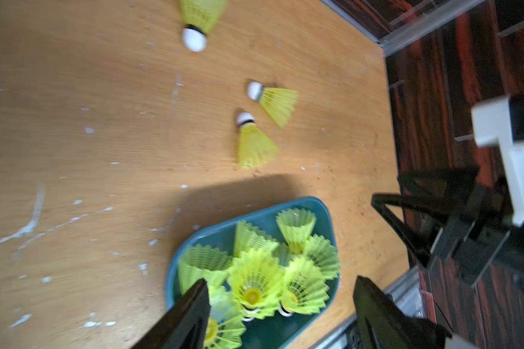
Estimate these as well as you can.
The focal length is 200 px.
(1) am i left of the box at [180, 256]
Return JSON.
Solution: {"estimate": false}
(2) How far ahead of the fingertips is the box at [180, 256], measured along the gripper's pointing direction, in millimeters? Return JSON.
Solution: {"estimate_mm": 78}
